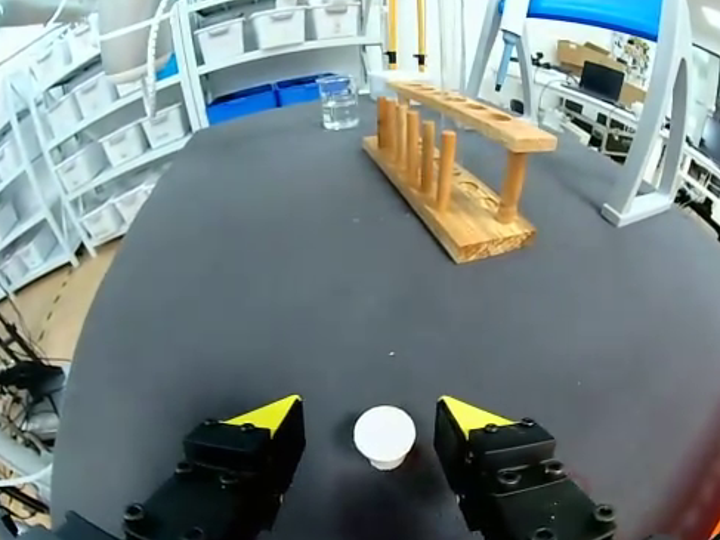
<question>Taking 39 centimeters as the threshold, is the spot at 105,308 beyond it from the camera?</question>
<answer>No</answer>
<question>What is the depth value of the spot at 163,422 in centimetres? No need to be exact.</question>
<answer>Approx. 13 centimeters</answer>
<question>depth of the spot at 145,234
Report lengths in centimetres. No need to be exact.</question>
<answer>Approx. 28 centimeters</answer>
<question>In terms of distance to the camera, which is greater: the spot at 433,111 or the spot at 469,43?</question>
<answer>The spot at 469,43</answer>
